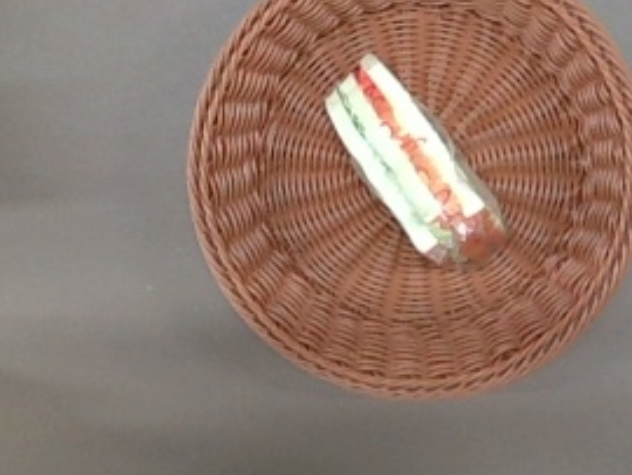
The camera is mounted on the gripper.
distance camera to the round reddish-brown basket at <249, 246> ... 618 mm
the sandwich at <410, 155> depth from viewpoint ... 530 mm
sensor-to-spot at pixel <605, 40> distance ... 541 mm
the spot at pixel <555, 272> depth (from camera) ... 596 mm
